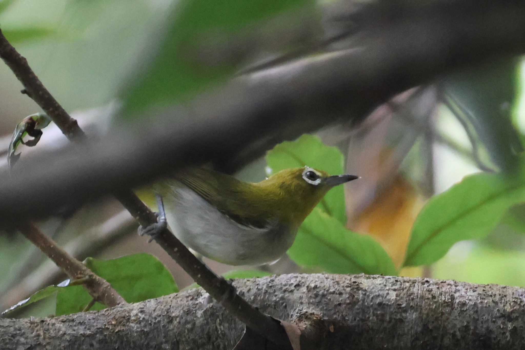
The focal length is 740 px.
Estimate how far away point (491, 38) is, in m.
0.111
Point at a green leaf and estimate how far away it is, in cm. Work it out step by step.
Position in the image: (123, 280)
Edge pixels: (57, 297), (168, 271)
Size in the image = sqrt((168 - 57)**2 + (297 - 271)**2) = 114 px
Actual size ~ 4.2 cm
Depth = focal length * actual size / size in the image = 740 * 4.2 / 114 = 27.3 cm
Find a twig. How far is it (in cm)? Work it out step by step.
Position in the image: (73, 267)
Edge pixels: (20, 225), (119, 303)
Size in the image = sqrt((119 - 20)**2 + (303 - 225)**2) = 126 px
Actual size ~ 4.5 cm
Depth = focal length * actual size / size in the image = 740 * 4.5 / 126 = 26.4 cm
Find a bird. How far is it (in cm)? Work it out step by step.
Position in the image: (239, 212)
Edge pixels: (138, 229), (357, 177)
Size in the image = sqrt((357 - 138)**2 + (229 - 177)**2) = 225 px
Actual size ~ 7.9 cm
Depth = focal length * actual size / size in the image = 740 * 7.9 / 225 = 26.0 cm
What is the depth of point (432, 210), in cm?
28.7
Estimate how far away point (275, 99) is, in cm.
11.2
